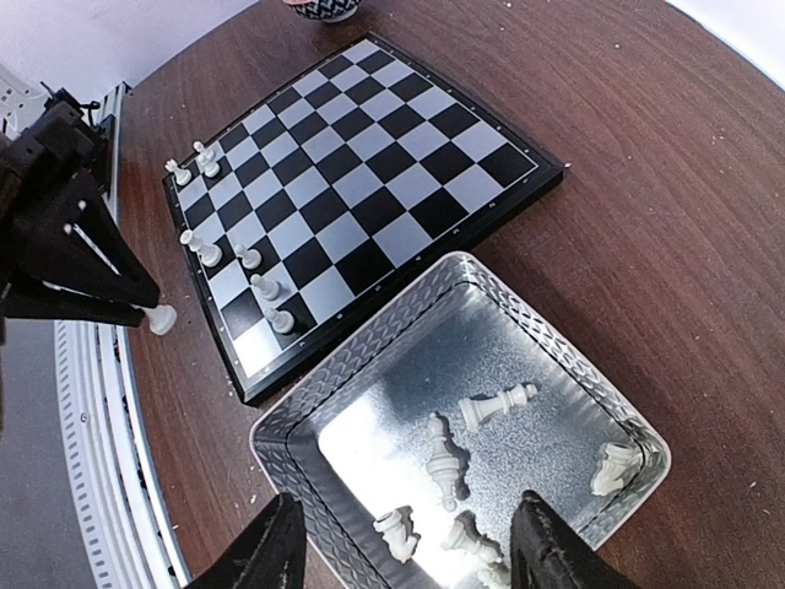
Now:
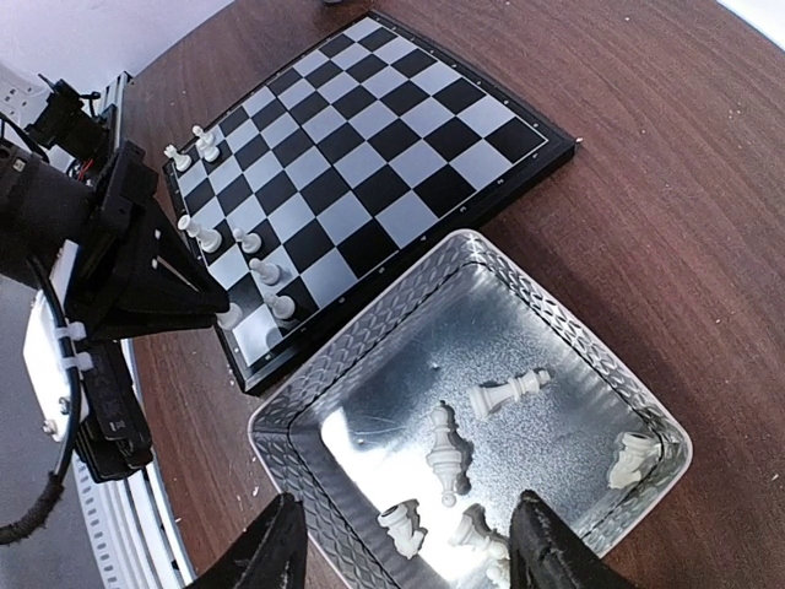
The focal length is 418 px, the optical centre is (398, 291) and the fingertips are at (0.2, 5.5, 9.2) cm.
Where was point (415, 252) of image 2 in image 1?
[410, 271]
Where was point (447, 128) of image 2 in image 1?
[442, 152]
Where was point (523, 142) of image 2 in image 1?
[514, 168]
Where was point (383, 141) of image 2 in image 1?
[380, 163]
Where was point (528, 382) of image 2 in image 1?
[516, 395]
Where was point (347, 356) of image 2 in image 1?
[345, 369]
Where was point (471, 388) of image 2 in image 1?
[462, 400]
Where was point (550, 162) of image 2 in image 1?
[539, 187]
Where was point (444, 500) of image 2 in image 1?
[446, 504]
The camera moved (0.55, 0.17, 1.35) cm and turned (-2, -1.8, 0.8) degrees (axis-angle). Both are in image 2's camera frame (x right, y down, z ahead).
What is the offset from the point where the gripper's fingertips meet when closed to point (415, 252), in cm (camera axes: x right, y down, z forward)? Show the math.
Same point in image 1: (410, 271)
Lens distortion: small
Corrected for the turn = (410, 271) rotated by (2, 1.8, -0.8) degrees = (423, 256)
Parallax in x = 423 - 415 = 8 px, too small to triangulate
Depth by eye: about 26.0 cm
Right of the camera = (x - centre x) * depth / focal length = (415 - 398) * 26.0 / 418 = 1.1 cm
Down from the camera = (y - centre y) * depth / focal length = (252 - 291) * 26.0 / 418 = -2.4 cm
From the fingertips = (right, down, depth) - fingertips = (1.1, -2.4, 26.0) - (0.2, 5.5, 9.2) = (0.9, -7.9, 16.8) cm
Would closing now pinch that exact spot? no
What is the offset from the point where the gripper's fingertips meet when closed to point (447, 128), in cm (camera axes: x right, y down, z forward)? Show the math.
Same point in image 1: (442, 152)
Lens distortion: small
Corrected for the turn = (442, 152) rotated by (2, 1.8, -0.8) degrees = (454, 134)
Parallax in x = 454 - 447 = 7 px, too small to triangulate
Depth by eye: about 28.6 cm
Right of the camera: about 3.5 cm
Down from the camera: about -11.8 cm
From the fingertips = (right, down, depth) - fingertips = (3.5, -11.8, 28.6) - (0.2, 5.5, 9.2) = (3.3, -17.3, 19.4) cm
Would closing now pinch that exact spot? no
